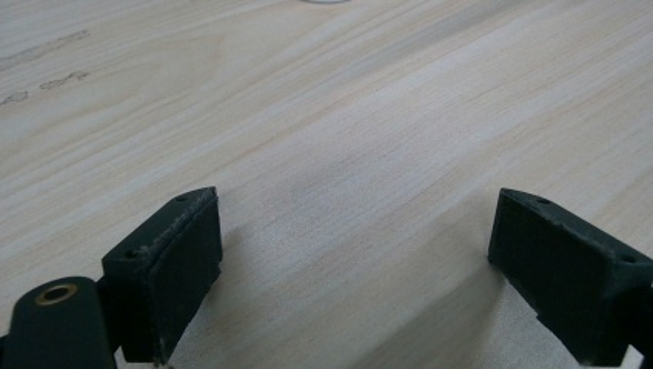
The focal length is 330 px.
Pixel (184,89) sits 178 millimetres from the camera.
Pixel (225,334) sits 120 millimetres from the camera.
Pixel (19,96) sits 178 millimetres from the camera.
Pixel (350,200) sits 144 millimetres from the camera.
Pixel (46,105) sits 174 millimetres from the camera.
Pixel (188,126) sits 165 millimetres from the camera.
